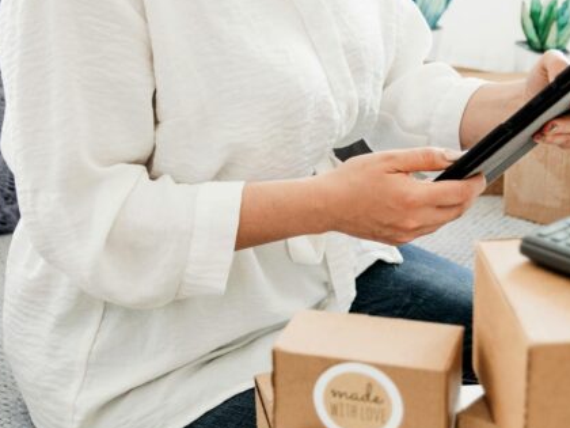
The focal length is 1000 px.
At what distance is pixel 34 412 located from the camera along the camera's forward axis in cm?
104

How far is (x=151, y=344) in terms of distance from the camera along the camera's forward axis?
955mm

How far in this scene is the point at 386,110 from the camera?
1.20m

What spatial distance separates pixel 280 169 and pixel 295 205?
0.35 ft

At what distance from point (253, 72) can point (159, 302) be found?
0.22 meters

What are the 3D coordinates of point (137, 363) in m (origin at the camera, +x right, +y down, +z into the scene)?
(-0.14, 0.14, 0.95)

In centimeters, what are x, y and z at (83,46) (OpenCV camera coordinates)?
(-16, -14, 84)

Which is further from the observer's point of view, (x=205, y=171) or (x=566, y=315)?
(x=205, y=171)

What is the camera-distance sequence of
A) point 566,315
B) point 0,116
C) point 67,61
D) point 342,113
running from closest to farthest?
point 566,315
point 67,61
point 342,113
point 0,116

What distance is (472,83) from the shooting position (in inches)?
45.7

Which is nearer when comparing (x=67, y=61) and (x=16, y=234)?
(x=67, y=61)

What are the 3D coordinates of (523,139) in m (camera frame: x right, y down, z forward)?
(0.20, -0.06, 0.82)

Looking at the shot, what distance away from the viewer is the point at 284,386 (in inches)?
26.1

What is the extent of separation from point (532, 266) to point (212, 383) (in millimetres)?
421

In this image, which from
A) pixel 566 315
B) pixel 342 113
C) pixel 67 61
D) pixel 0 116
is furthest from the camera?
pixel 0 116

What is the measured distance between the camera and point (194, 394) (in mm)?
951

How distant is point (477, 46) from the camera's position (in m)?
1.71

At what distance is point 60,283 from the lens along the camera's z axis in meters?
0.97

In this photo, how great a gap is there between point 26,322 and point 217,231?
264 mm

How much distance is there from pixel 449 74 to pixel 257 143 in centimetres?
36

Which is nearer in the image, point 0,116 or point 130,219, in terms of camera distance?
point 130,219

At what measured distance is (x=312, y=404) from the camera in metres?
0.66

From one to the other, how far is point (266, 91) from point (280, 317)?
0.23 meters
